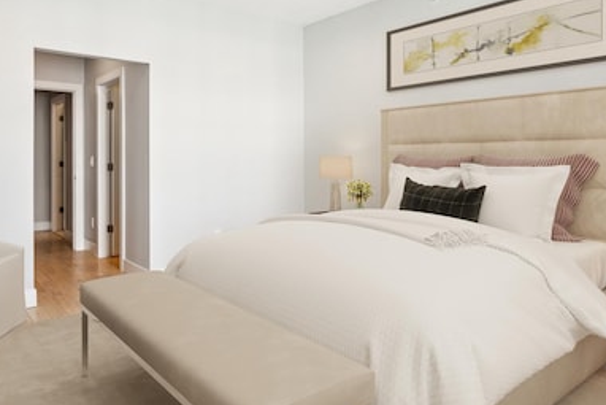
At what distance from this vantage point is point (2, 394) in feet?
7.59

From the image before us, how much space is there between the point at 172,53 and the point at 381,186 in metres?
2.27

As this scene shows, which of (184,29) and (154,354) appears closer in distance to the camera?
(154,354)

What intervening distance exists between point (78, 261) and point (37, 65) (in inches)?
86.0

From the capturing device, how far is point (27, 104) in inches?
138

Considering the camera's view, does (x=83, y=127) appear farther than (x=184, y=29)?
Yes

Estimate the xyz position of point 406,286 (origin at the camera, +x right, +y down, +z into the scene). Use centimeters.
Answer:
(37, 29, 174)

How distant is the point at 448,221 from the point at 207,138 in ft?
8.96

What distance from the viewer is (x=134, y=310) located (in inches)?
79.1

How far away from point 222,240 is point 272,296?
681 millimetres

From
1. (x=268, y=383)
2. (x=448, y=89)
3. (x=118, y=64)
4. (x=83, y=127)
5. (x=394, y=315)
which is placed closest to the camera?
(x=268, y=383)

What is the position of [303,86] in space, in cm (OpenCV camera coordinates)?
(1, -130, 520)

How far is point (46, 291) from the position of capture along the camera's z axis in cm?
399

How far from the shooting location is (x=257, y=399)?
4.35ft

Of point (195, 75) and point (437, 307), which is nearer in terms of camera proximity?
point (437, 307)

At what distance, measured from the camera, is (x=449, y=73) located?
12.4ft

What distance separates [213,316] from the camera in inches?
74.5

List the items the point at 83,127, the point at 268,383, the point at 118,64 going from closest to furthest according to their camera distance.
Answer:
1. the point at 268,383
2. the point at 118,64
3. the point at 83,127

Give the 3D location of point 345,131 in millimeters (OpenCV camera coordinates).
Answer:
(422, -733, 4758)

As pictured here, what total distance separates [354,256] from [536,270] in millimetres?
771

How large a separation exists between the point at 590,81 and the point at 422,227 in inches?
66.6

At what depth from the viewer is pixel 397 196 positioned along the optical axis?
11.6ft

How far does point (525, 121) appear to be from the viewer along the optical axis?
3.26 m
